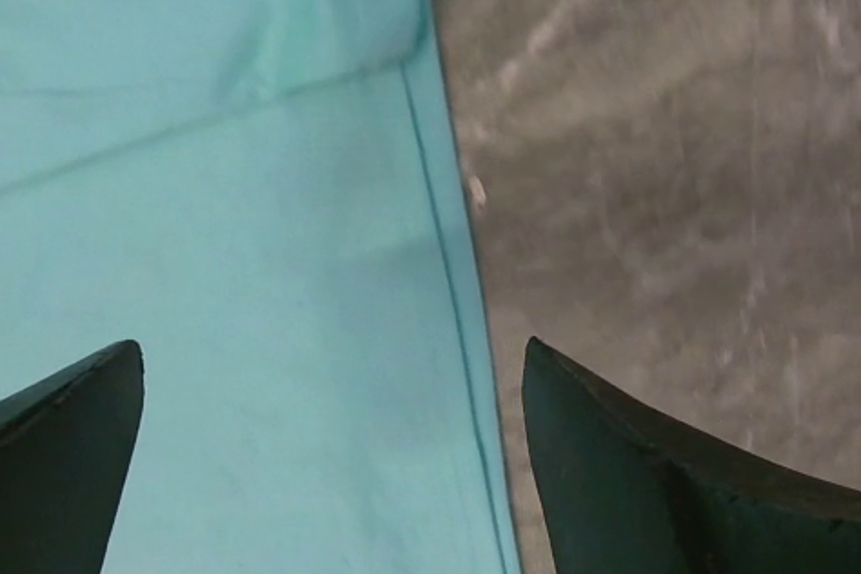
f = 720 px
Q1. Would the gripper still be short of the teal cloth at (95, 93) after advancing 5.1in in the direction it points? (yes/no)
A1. No.

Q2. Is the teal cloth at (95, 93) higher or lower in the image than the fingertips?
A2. Higher.

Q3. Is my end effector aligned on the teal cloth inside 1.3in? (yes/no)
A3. No.

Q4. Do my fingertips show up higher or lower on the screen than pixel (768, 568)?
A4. Higher.

